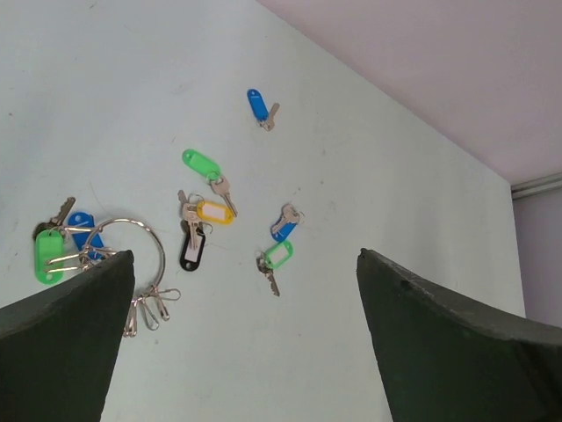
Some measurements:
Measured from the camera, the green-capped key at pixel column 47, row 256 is 31.7 cm away.
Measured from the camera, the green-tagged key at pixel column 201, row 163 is 44.0 cm away.
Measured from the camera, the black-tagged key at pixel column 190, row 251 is 40.4 cm away.
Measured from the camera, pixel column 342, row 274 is 53.9 cm away.
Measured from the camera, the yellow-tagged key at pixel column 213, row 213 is 43.3 cm away.
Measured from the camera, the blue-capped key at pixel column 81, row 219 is 34.5 cm away.
